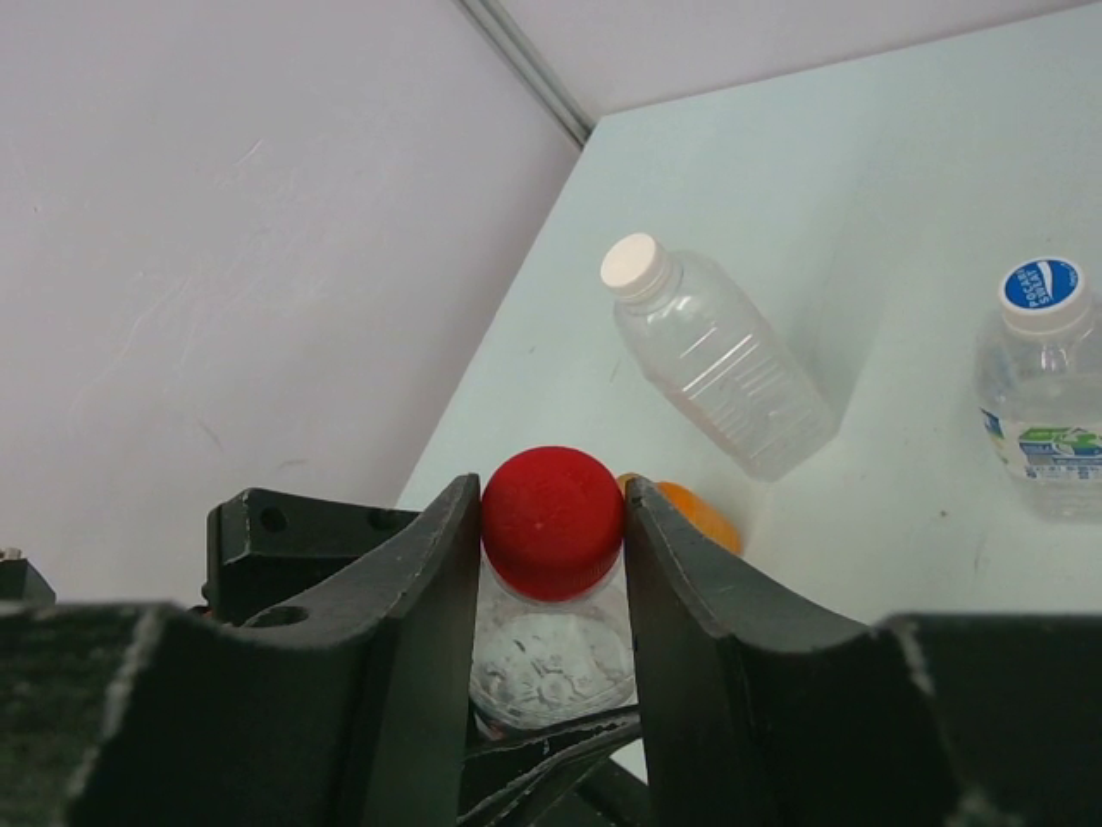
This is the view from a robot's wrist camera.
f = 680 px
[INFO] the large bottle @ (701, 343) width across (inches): 3.0
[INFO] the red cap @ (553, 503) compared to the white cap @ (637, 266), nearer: red cap
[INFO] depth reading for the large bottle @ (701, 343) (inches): 16.0
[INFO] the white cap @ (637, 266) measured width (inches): 1.4
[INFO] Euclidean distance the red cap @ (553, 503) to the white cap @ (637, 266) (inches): 10.6
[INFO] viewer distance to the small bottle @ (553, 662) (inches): 7.0
